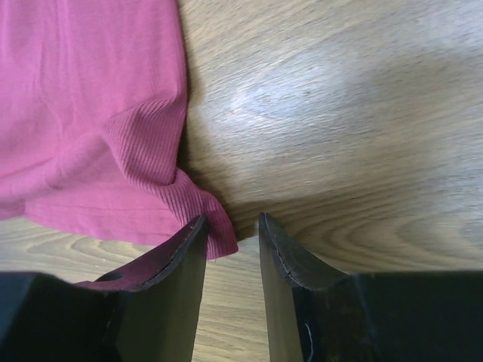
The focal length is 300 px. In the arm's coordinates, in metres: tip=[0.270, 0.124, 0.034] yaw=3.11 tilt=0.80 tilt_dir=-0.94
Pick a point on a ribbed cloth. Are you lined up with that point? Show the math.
Ribbed cloth: at (94, 98)
Where the gripper would land if it went straight down: (242, 215)
Offset right in the picture ≈ -0.103 m
Offset up in the picture ≈ 0.061 m
Picture right, in the arm's axes = (cos(yaw), sin(yaw)) = (cos(3.11), sin(3.11)) = (-1.000, 0.032)
Picture up, in the arm's axes = (-sin(yaw), cos(yaw)) = (-0.032, -1.000)
Move = offset right × picture right + offset up × picture up = -0.103 × (-1.000, 0.032) + 0.061 × (-0.032, -1.000) = (0.101, -0.064) m
Target = tip + move = (0.270, 0.124) + (0.101, -0.064) = (0.371, 0.060) m
Length of the move = √(0.101² + (-0.064)²) = 0.120 m
Lined up (within 0.02 m)? 0.120 ≥ 0.02, so no
